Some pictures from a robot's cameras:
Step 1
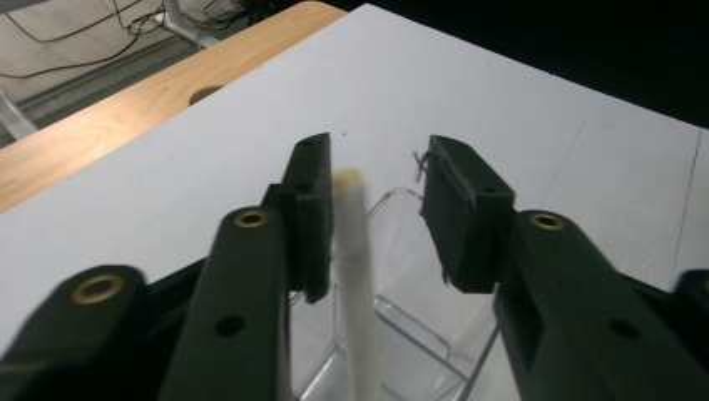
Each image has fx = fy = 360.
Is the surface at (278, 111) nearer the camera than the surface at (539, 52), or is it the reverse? The surface at (278, 111).
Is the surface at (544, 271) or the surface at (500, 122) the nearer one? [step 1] The surface at (544, 271).
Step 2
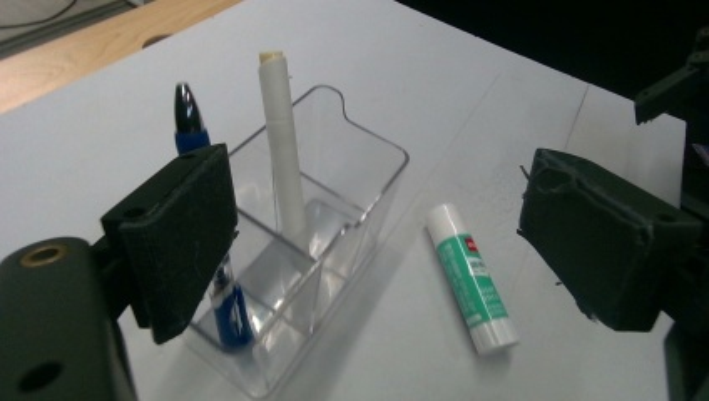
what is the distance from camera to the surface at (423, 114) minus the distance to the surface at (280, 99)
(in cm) 19.2 cm.
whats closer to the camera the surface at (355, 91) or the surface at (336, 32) The surface at (355, 91).
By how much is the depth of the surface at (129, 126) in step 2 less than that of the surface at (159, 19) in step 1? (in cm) 136.2 cm.
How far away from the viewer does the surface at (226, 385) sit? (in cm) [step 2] 19.2 cm.
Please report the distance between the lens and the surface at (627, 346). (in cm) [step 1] 4.9 cm.
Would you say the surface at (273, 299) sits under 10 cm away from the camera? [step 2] No.
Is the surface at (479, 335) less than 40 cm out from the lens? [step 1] Yes.
